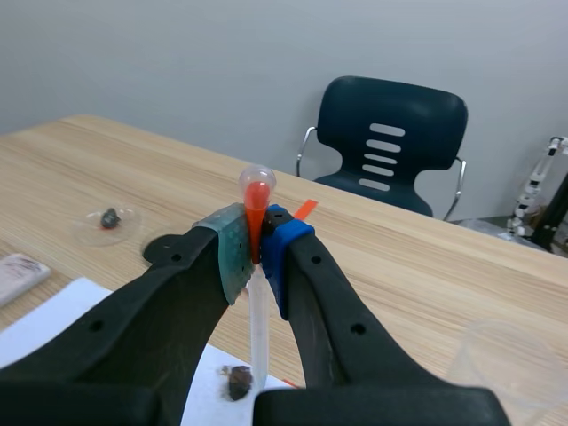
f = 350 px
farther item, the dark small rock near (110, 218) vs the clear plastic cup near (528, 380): the dark small rock
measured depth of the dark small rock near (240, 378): 32.0 cm
